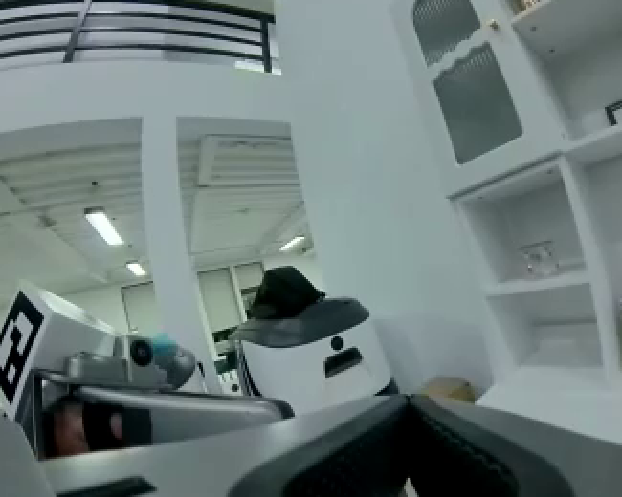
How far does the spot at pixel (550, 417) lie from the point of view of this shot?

0.4 m

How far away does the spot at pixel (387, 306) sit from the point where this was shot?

1.4 m

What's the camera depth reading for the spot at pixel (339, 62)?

1.5 m

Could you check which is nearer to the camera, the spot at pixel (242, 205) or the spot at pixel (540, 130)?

the spot at pixel (540, 130)

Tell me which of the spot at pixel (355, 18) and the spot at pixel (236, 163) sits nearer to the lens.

the spot at pixel (355, 18)

